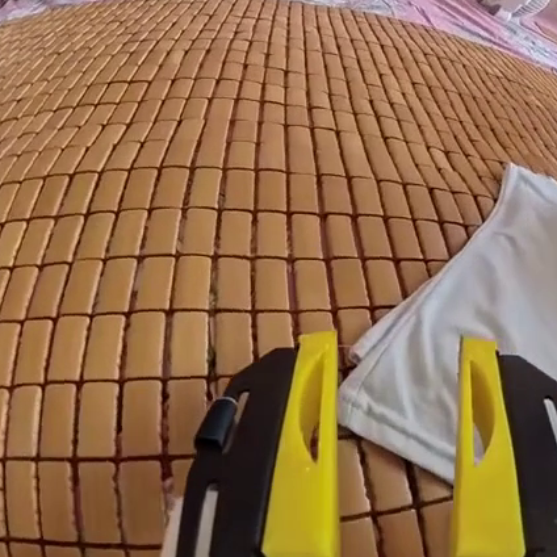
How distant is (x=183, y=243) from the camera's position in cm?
24.0

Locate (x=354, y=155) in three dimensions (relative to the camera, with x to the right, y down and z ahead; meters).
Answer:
(0.060, -0.107, 0.309)

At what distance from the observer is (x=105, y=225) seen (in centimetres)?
24.6

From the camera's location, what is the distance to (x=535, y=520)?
0.047m

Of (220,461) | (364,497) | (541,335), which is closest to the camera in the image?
(220,461)

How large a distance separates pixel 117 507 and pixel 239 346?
0.337ft

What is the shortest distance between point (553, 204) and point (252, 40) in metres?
0.419

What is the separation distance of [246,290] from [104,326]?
8.4 cm

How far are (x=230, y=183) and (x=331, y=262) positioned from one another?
98 millimetres

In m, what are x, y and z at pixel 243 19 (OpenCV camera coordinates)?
(-0.081, -0.389, 0.504)

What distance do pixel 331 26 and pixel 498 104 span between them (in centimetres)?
29.2

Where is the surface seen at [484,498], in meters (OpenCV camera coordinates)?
(0.038, 0.043, 0.055)

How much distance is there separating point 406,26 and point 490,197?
1.629ft

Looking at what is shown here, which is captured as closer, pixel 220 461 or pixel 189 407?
pixel 220 461

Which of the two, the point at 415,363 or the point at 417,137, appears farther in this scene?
the point at 417,137

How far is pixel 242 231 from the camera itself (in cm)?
24.9

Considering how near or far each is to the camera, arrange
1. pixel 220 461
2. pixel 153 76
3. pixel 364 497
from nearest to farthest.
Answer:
pixel 220 461
pixel 364 497
pixel 153 76

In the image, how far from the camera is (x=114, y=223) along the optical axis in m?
0.249

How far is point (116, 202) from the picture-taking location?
0.257 m

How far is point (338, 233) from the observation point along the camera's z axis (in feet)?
0.834

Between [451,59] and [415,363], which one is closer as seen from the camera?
[415,363]

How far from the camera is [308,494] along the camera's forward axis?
0.067m

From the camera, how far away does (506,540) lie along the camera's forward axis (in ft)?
0.150
